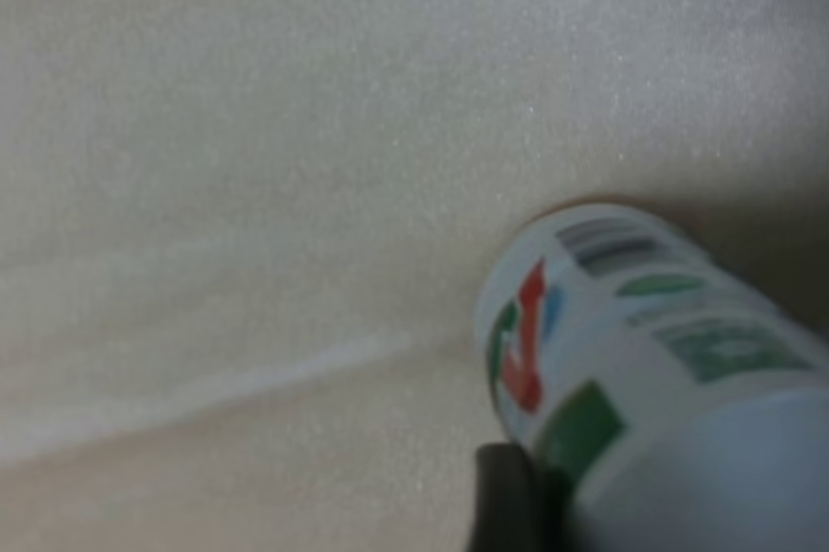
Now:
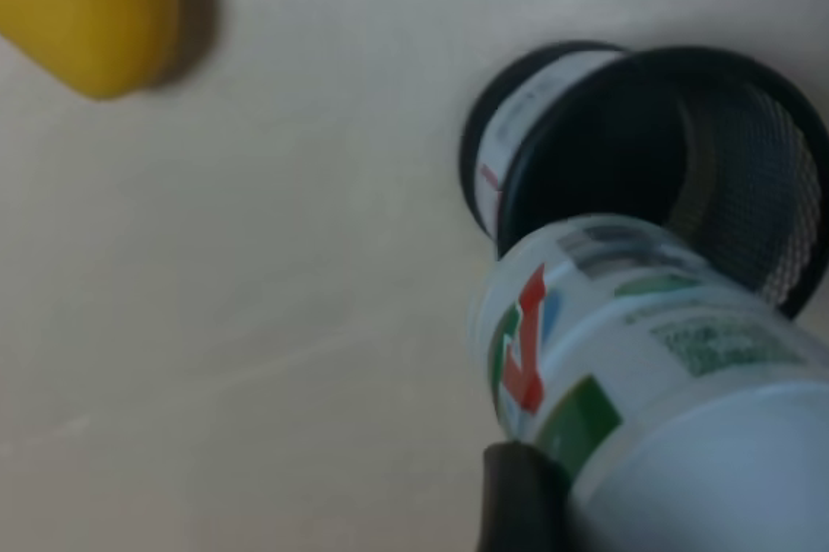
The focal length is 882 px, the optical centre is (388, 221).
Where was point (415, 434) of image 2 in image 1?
out of view
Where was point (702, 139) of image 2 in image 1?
out of view
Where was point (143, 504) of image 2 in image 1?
out of view
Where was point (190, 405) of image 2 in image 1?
out of view
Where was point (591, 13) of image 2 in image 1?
out of view
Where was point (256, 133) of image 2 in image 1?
out of view
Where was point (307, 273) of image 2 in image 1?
out of view
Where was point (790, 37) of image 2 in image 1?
out of view
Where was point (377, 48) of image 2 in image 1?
out of view
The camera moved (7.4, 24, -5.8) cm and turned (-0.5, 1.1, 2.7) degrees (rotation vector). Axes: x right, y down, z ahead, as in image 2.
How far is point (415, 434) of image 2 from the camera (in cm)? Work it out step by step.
In image 1: out of view, so can't triangulate
Depth by eye: about 34.4 cm
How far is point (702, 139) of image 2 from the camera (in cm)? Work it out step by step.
In image 1: out of view, so can't triangulate
Depth by eye: about 29.1 cm
